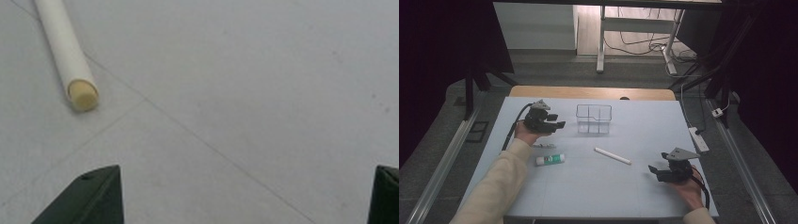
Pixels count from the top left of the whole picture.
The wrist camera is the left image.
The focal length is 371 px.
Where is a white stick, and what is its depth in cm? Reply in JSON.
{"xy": [57, 34], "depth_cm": 16.8}
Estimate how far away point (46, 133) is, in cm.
14.9
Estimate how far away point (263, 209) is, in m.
0.136
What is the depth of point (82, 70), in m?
0.153
